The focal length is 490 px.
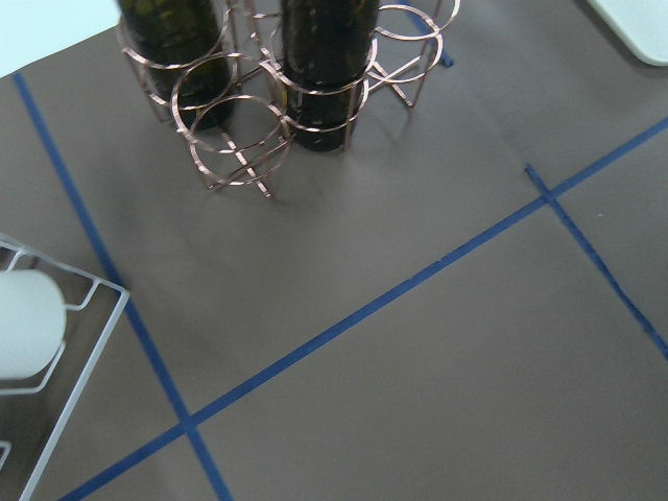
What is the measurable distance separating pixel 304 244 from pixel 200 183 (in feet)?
0.38

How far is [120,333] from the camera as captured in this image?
41.9 centimetres

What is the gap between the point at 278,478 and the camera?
1.302 feet

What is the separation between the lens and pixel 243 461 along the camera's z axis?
0.40 metres

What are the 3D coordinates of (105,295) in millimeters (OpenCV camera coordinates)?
(-201, 37, 427)

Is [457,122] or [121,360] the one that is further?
[457,122]

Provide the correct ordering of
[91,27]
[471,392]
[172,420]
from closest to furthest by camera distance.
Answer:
[172,420] < [471,392] < [91,27]

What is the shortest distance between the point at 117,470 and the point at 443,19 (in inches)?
21.69

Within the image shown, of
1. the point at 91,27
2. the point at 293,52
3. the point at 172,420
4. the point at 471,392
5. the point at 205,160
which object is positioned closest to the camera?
the point at 293,52

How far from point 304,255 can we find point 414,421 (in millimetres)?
176

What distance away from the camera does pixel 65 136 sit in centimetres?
46.6

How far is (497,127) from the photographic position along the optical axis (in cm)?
50.8

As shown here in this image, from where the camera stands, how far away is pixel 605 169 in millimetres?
505

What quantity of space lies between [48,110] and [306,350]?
0.34 m

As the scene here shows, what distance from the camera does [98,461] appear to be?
0.39 meters

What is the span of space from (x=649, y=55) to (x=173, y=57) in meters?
0.52

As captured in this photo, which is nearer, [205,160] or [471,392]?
[471,392]

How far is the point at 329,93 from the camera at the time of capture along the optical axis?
1.276ft

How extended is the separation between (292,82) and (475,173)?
0.21 metres

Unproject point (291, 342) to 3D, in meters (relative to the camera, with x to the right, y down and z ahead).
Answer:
(-0.038, 0.079, 0.429)

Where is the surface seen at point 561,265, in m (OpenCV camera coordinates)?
(0.219, 0.012, 0.470)

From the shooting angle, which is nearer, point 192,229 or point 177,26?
point 177,26

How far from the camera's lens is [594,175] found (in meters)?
0.50
